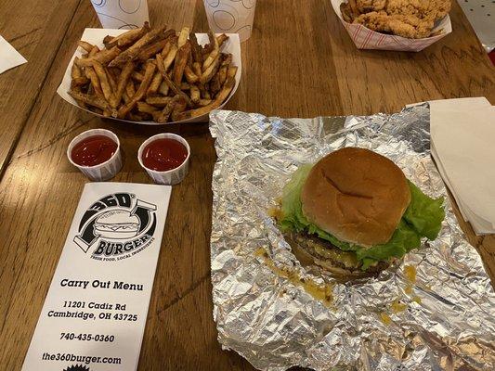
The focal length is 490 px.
measured depth of the bottom bun seen at [331, 257]	49 centimetres
depth diff the basket of french fries seen at [151, 73] - the top bun seen at [356, 196]	9 centimetres
the white paper cup seen at [102, 167] to the hamburger seen at [355, 212] dist	26 centimetres
further back: the paper food basket seen at [97, 42] or the hamburger seen at [355, 212]	The paper food basket
range to the white paper cup seen at [102, 167]	52 centimetres
lens-to-point [57, 317] distance	45 centimetres
range to point [251, 142]	58 centimetres
point [427, 262] range from camera	50 centimetres
